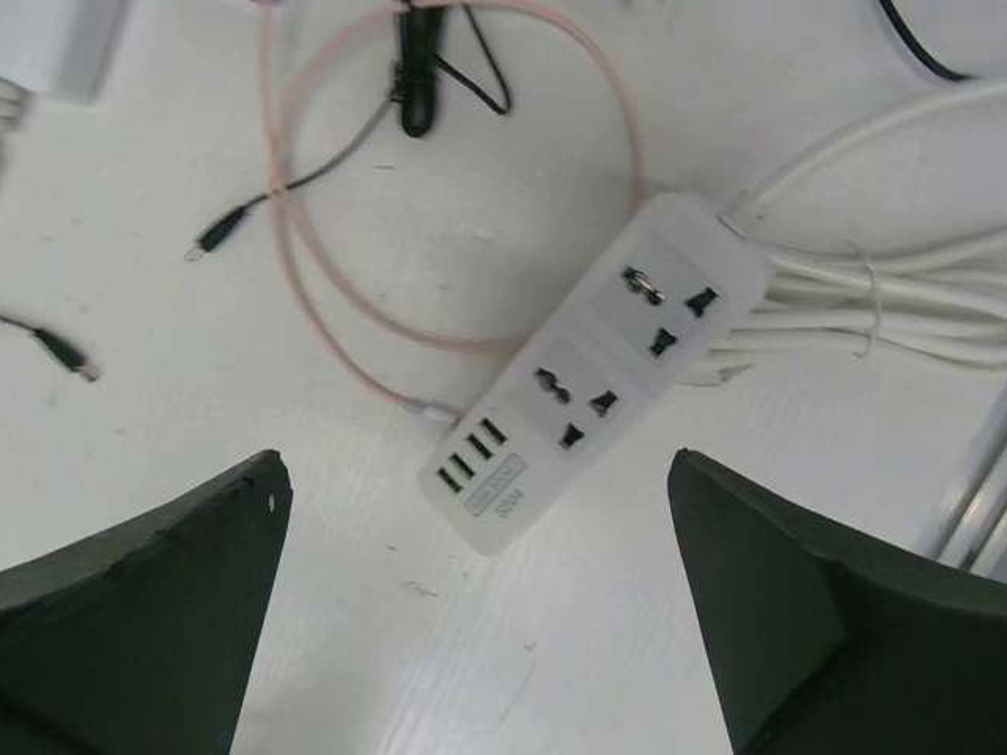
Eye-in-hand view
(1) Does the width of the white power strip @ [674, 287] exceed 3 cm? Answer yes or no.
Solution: Yes
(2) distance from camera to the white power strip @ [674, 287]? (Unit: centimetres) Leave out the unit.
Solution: 22.7
